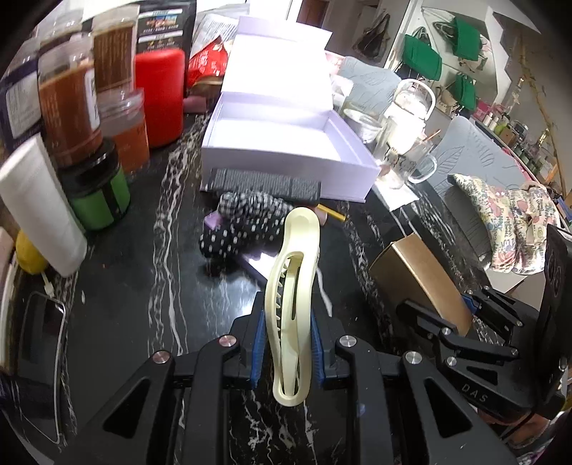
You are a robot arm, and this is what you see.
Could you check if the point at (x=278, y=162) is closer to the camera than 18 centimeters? no
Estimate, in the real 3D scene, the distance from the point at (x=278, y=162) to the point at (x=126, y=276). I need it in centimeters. ~19.3 centimeters
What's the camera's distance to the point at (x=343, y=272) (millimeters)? About 216 millimeters.
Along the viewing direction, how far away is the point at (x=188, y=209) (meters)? Around 0.221 meters.
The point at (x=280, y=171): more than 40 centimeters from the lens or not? no
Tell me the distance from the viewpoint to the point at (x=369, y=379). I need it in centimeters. I'd estimate 5.7 centimeters.
